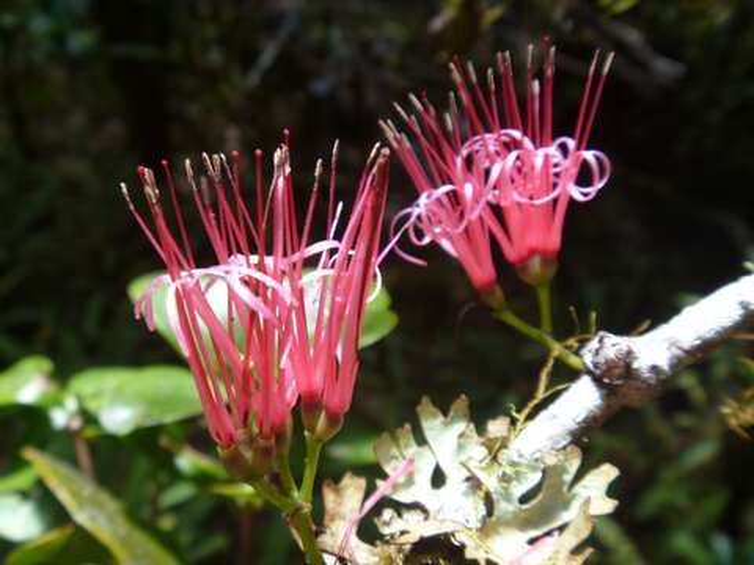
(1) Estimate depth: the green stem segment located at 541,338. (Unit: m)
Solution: 0.181
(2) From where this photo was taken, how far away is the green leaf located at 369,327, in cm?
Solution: 21.5
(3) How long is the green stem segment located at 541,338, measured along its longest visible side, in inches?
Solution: 0.5
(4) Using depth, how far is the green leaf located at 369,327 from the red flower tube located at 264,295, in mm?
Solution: 58
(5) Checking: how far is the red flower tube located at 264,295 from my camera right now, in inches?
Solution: 6.2
